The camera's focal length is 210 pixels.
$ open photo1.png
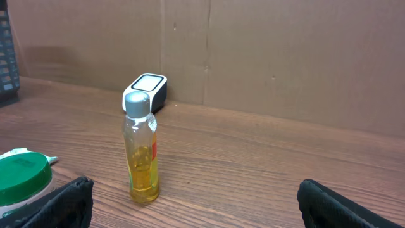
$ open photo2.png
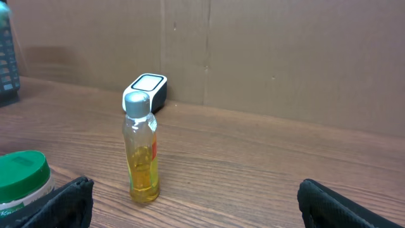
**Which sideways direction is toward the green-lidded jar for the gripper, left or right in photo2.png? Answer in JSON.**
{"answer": "left"}

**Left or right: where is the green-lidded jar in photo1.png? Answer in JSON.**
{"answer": "left"}

